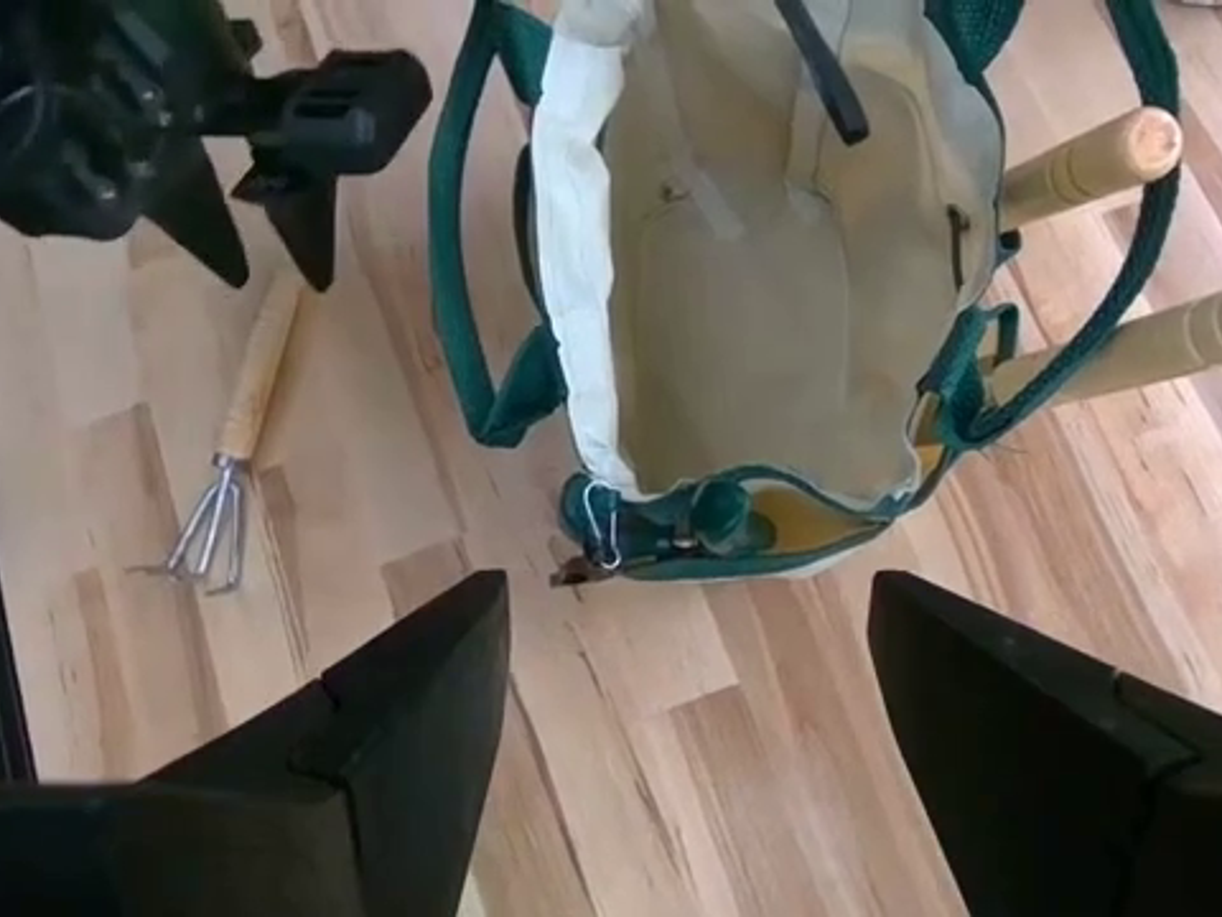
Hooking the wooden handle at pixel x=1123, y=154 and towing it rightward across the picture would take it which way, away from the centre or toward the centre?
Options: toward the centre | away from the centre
away from the centre

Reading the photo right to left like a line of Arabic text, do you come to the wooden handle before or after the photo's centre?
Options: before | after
before

